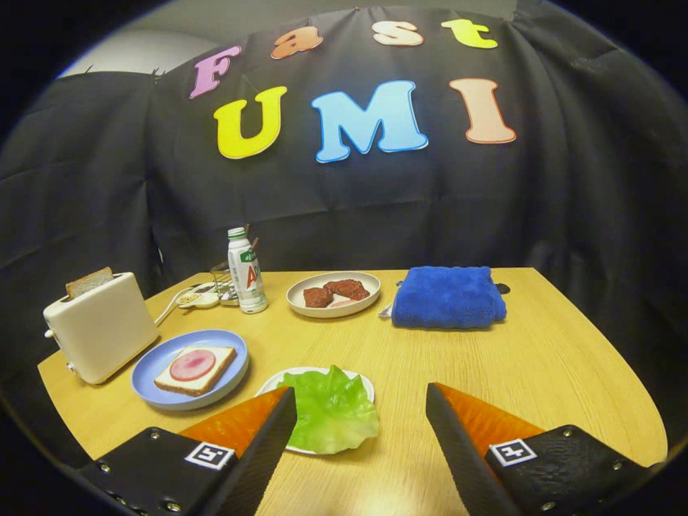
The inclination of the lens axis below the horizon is 14 deg.
